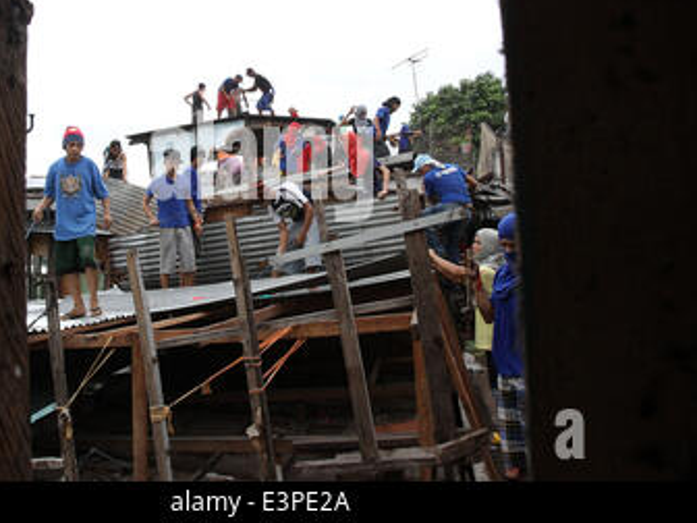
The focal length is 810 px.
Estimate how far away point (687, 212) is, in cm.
204.1
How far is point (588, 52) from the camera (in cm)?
208.6
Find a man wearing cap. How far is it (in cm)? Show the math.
Pixel: (509, 349)
Edge pixels: (503, 218), (513, 478)
Size in the image = sqrt((513 - 503)**2 + (478 - 218)**2) = 260 px
Actual size ~ 156.6 cm
Distance = focal length * actual size / size in the image = 810 * 156.6 / 260 = 487.9 cm
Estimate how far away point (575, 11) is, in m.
2.09
